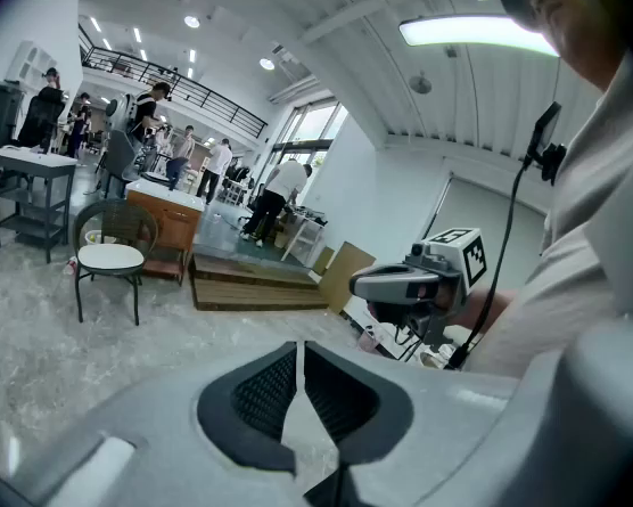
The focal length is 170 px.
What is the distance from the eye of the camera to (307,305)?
214.6 centimetres

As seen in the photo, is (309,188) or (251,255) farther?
(309,188)

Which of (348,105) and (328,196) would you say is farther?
(328,196)

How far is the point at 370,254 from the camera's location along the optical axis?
8.188ft

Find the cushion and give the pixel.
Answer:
(111, 259)

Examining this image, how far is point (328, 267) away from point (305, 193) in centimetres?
179.8

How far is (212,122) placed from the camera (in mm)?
4641

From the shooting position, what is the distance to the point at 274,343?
1.374 meters

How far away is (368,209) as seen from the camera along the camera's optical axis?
2.639 m

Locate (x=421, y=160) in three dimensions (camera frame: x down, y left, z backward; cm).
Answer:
(-136.6, -154.9, -216.1)

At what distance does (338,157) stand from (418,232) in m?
2.109

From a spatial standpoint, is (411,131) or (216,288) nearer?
(216,288)

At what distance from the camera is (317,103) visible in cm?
433.7

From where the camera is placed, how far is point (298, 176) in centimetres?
248.5

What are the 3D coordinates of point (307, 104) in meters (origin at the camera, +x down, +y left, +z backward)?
(-4.870, 0.202, -4.614)

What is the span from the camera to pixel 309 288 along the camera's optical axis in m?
2.533

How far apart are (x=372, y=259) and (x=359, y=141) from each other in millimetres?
2220

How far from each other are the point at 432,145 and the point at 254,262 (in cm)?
297.3
